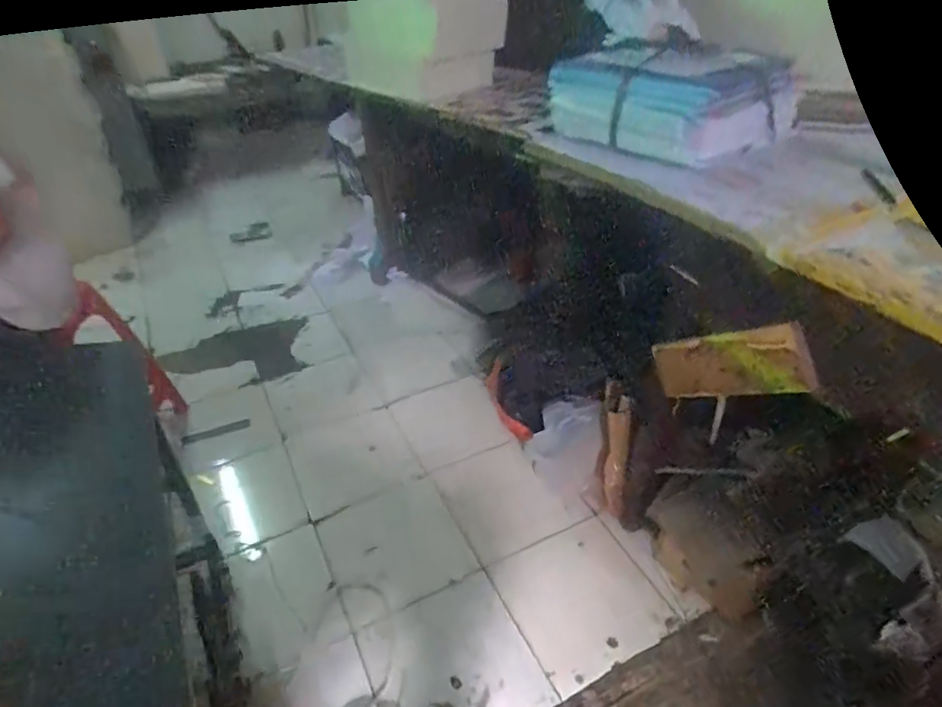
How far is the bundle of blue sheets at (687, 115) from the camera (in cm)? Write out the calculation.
Edges: (548, 104), (793, 112)
True size ≈ 38.2 cm
Apparent size = sqrt((793 - 548)^2 + (112 - 104)^2) = 245 px
Focal length ≈ 570 px
Distance = focal length * true size / apparent size = 570 * 38.2 / 245 = 88.9 cm
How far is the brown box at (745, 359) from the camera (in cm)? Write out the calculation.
Edges: (659, 379), (811, 354)
True size ≈ 23.8 cm
Apparent size = sqrt((811 - 659)^2 + (379 - 354)^2) = 154 px
Distance = focal length * true size / apparent size = 570 * 23.8 / 154 = 88.1 cm
